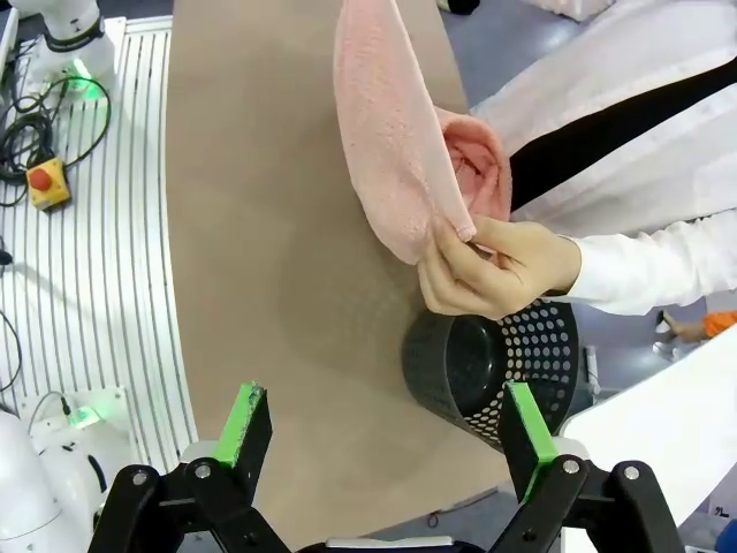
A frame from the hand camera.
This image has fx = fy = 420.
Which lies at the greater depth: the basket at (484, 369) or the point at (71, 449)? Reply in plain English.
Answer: Between the point at (71, 449) and the basket at (484, 369), the one that lies farther from the camera is the basket at (484, 369).
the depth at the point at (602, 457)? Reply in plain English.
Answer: The point at (602, 457) sits 32.7 inches from the camera.
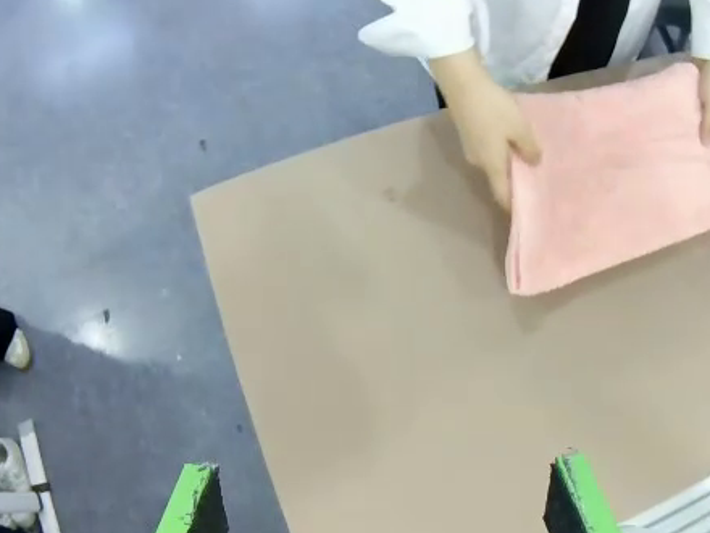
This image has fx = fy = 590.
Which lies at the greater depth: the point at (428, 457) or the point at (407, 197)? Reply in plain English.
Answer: Between the point at (407, 197) and the point at (428, 457), the one that lies farther from the camera is the point at (407, 197).
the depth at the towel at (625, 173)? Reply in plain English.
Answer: The towel at (625, 173) sits 28.4 inches from the camera.
